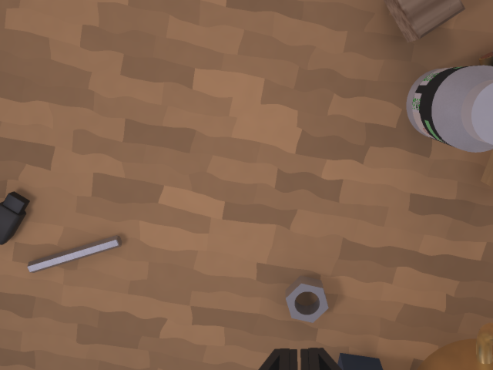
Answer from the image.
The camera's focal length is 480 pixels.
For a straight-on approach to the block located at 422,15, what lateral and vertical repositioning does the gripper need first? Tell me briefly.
About 0.071 m to the right and 0.113 m up.
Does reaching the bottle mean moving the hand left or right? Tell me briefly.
Right, that's it.
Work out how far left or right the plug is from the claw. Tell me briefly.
0.184 m to the left, roughly.
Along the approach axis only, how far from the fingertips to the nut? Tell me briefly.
0.172 m in the pointing direction.
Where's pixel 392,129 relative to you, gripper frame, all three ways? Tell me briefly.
The fingertips need to go 0.063 m to the right, 0.046 m up and 0.182 m forward.
